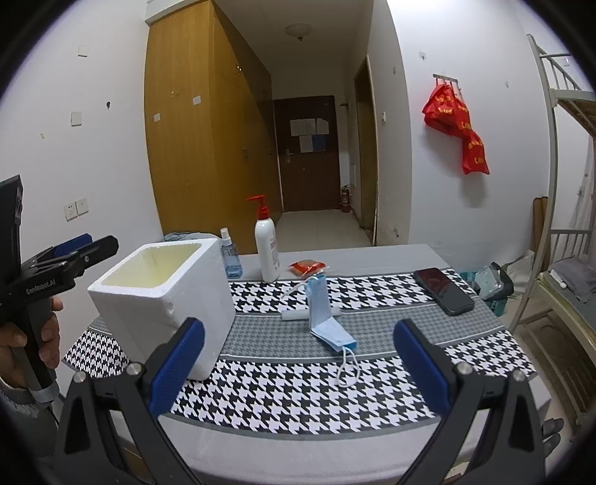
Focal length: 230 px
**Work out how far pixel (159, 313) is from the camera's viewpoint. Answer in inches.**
9

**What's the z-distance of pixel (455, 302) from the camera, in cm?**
36

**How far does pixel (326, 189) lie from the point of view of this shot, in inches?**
152

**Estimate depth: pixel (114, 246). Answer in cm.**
16

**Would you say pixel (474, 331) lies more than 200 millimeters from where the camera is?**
Yep.

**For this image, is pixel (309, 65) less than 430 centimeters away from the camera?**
Yep.

